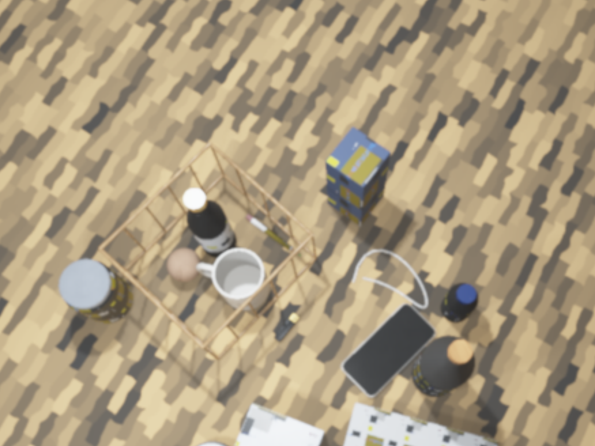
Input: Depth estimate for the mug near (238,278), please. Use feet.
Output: Approx. 4.3 ft
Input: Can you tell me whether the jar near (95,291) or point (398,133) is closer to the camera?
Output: The jar near (95,291)
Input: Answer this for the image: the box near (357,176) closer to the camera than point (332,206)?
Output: Yep
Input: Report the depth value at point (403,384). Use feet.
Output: Approx. 4.1 ft
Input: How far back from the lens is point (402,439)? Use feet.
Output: Approx. 3.9 ft
